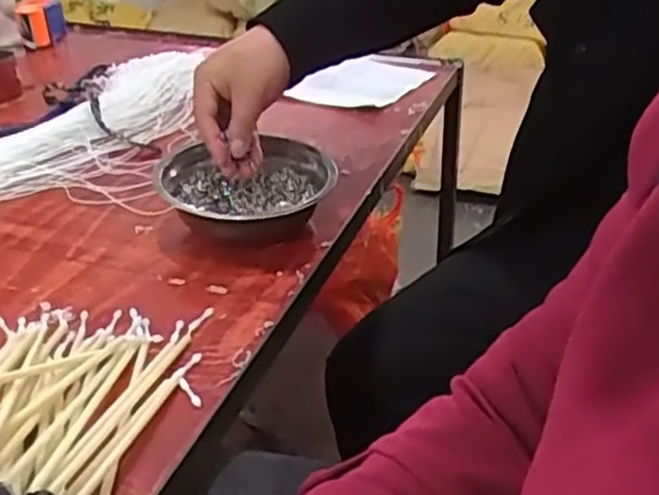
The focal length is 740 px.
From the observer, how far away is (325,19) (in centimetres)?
71.8

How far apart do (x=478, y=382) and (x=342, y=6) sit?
45.2cm

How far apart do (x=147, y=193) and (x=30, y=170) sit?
140mm

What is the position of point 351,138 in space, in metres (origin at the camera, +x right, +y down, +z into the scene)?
(0.026, -0.129, 0.871)

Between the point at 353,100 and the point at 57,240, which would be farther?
the point at 353,100

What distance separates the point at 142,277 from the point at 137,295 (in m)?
0.029

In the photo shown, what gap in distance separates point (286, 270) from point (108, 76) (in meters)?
0.569

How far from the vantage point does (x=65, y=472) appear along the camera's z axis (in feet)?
1.329

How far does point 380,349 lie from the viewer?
2.500ft

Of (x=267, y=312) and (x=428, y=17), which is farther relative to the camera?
(x=428, y=17)

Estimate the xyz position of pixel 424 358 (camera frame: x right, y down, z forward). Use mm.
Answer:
(98, 114, 759)

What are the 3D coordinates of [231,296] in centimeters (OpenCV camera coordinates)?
(-7.8, 3.9, 58.6)

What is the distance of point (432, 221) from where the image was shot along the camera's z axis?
2.140m

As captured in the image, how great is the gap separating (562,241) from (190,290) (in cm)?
37.8

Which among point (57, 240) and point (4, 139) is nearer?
point (57, 240)

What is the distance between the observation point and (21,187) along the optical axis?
75.7 centimetres

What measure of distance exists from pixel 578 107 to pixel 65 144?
1.811 feet

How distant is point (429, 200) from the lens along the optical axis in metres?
2.104

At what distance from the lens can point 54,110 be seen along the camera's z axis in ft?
3.035

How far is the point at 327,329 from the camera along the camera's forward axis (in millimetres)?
1087

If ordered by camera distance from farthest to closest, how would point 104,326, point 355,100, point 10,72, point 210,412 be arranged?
point 355,100, point 10,72, point 104,326, point 210,412

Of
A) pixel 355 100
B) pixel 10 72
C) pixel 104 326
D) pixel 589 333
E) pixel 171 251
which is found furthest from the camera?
pixel 355 100

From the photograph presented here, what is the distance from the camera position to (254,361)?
20.23 inches
